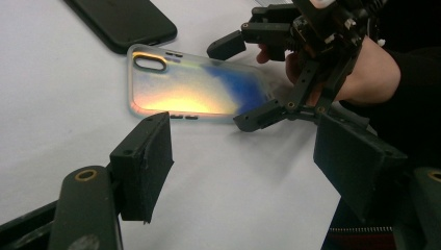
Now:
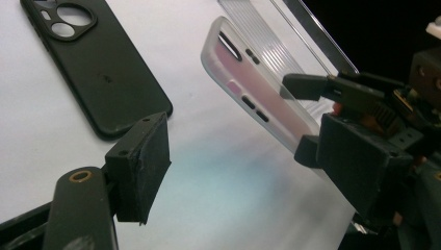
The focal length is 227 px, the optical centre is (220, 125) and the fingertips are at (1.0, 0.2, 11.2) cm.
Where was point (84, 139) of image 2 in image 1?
[100, 52]
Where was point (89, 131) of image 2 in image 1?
[102, 46]
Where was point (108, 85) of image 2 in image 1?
[112, 8]
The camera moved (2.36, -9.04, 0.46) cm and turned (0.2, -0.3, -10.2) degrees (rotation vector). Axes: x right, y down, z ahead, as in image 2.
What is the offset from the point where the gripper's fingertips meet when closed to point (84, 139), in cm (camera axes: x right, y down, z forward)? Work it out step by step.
In image 1: (100, 52)
Lens distortion: small
With the camera's turn undone = (100, 52) rotated by (-0.2, 0.3, 10.2) degrees = (116, 33)
Shift in y = 33 − 139 = -106 px
Pixels from centre = 33 − 125 = -92 px
Depth = (focal length × move down − pixels from centre × move ahead) ÷ shift = (227 × (-9.04) − (-92) × 0.46) ÷ (-106) = (-2052.08 − (-42.32)) ÷ (-106) = -2009.76 ÷ (-106) = 19.0 cm
Right of the camera = (x − centre x) × depth ÷ focal length = (84 − 220) × 19.0 ÷ 227 = -11.4 cm
Down from the camera = (y − centre y) × depth ÷ focal length = (139 − 125) × 19.0 ÷ 227 = 1.2 cm
From the fingertips = (right, down, depth) − fingertips = (-11.4, 1.2, 19.0) − (1.0, 0.2, 11.2) = (-12.4, 1.0, 7.8) cm
Would closing now pinch that exact spot? no
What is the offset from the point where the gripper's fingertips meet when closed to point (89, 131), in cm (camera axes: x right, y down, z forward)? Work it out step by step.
In image 1: (102, 46)
Lens distortion: small
With the camera's turn undone = (102, 46) rotated by (-0.2, 0.3, 10.2) degrees = (119, 28)
Shift in y = 28 − 131 = -103 px
Pixels from centre = 28 − 125 = -97 px
Depth = (focal length × move down − pixels from centre × move ahead) ÷ shift = (227 × (-9.04) − (-97) × 0.46) ÷ (-103) = (-2052.08 − (-44.62)) ÷ (-103) = -2007.46 ÷ (-103) = 19.5 cm
Right of the camera = (x − centre x) × depth ÷ focal length = (89 − 220) × 19.5 ÷ 227 = -11.3 cm
Down from the camera = (y − centre y) × depth ÷ focal length = (131 − 125) × 19.5 ÷ 227 = 0.5 cm
From the fingertips = (right, down, depth) − fingertips = (-11.3, 0.5, 19.5) − (1.0, 0.2, 11.2) = (-12.3, 0.3, 8.3) cm
Would closing now pinch that exact spot? no
